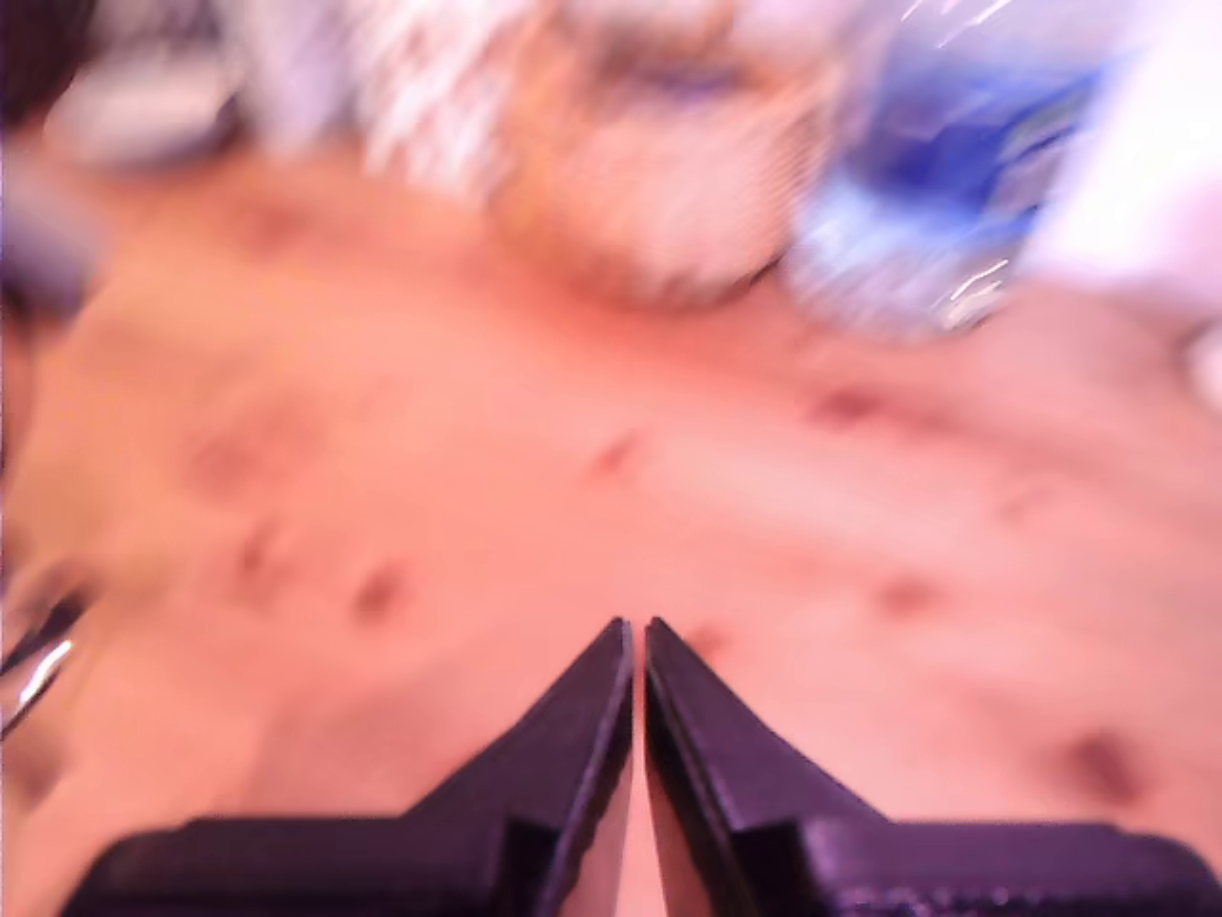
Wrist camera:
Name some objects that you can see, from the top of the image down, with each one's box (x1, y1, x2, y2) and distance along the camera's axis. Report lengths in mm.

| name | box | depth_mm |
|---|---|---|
| clear plastic water bottle | [785, 0, 1138, 338] | 460 |
| white patterned bag | [348, 0, 538, 203] | 612 |
| black metal object | [0, 0, 95, 128] | 710 |
| brown wicker basket | [491, 23, 836, 306] | 510 |
| gray plastic object | [44, 48, 239, 170] | 693 |

